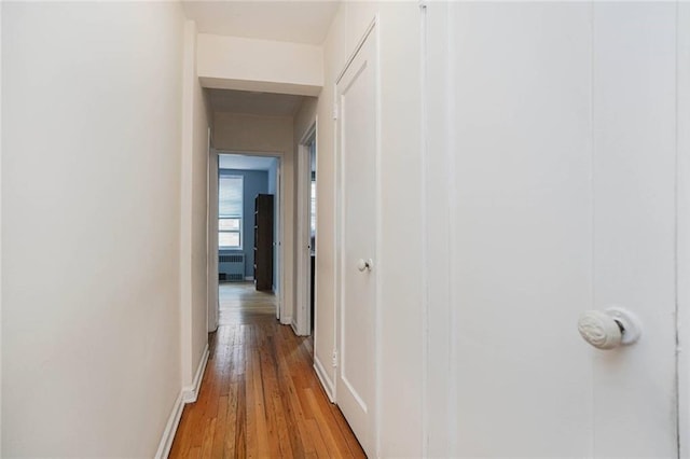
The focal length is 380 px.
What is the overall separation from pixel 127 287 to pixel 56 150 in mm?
592

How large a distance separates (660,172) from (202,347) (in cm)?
308

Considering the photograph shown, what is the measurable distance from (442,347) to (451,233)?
339 millimetres

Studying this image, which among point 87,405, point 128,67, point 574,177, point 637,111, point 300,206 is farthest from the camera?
point 300,206

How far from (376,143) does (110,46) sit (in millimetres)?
997

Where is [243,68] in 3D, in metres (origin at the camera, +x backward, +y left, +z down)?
(-2.72, 0.72, -1.14)

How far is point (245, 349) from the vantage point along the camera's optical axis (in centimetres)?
349

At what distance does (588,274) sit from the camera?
2.11 ft

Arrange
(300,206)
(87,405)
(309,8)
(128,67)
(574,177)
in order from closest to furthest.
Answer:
(574,177) < (87,405) < (128,67) < (309,8) < (300,206)

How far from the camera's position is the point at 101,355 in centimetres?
104

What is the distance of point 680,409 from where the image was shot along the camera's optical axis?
1.67 feet

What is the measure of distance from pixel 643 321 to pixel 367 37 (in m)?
1.66

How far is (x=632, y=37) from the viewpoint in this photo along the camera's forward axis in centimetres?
56

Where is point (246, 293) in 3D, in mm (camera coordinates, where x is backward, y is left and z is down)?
(-6770, 1737, 1130)

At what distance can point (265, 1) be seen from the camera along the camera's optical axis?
227 centimetres

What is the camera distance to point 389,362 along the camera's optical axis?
1.54m

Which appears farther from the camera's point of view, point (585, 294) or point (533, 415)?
point (533, 415)

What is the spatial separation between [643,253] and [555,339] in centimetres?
24

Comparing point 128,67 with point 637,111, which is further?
point 128,67

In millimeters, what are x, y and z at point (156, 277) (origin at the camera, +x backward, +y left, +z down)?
(-1717, 840, 214)

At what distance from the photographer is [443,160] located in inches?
44.1

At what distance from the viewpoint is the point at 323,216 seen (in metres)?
2.82

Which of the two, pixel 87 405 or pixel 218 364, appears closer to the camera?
pixel 87 405
